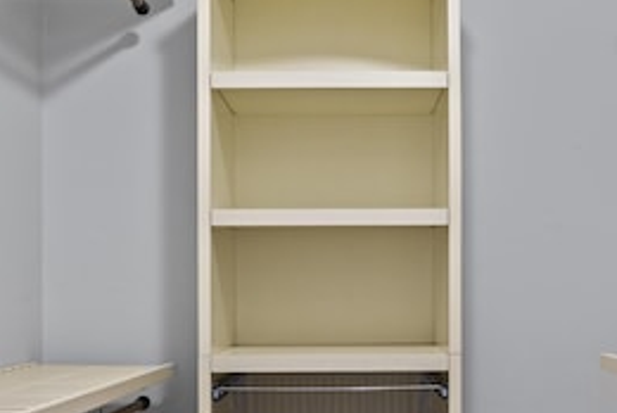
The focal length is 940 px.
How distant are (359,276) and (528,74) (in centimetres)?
70

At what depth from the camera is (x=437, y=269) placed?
7.58 feet

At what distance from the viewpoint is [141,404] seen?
2177mm

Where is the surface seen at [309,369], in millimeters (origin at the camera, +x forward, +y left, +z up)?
(2020, -3, -352)

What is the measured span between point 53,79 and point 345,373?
1.10 meters

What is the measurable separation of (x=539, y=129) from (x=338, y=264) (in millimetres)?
647

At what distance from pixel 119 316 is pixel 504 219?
1042 mm

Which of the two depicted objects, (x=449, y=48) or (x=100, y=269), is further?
(x=100, y=269)

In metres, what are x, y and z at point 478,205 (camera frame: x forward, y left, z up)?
(2.49, -0.45, 0.00)

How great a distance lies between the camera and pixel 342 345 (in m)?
2.40

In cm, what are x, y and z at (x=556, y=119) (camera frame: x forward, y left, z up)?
(250, -66, 23)

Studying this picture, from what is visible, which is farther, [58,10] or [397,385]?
[58,10]

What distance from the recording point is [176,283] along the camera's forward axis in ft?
8.19

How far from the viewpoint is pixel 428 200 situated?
242cm

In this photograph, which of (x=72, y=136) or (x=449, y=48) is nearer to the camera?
(x=449, y=48)

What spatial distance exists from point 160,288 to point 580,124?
1189 mm

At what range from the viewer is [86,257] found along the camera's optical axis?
2521 millimetres

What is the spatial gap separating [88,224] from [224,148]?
19.0 inches

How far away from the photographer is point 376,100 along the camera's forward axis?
232 centimetres

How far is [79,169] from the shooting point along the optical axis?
2546 millimetres

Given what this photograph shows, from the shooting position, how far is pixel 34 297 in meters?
2.44
